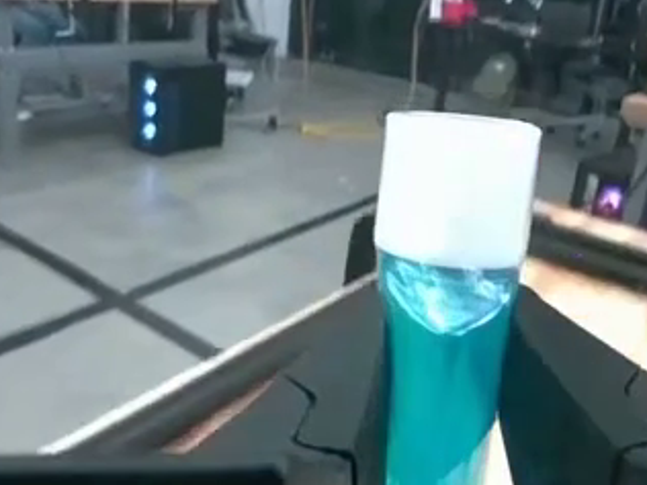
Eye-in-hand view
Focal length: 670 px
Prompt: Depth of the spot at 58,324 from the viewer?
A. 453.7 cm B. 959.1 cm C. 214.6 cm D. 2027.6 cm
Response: C

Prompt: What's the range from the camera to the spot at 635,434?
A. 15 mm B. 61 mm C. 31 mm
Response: B

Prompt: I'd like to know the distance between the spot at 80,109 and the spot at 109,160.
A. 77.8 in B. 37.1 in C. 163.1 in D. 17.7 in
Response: D

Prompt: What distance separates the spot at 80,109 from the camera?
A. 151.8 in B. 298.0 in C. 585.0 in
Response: A

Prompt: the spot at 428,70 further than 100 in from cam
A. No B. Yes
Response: B

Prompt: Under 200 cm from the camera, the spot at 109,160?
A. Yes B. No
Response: B

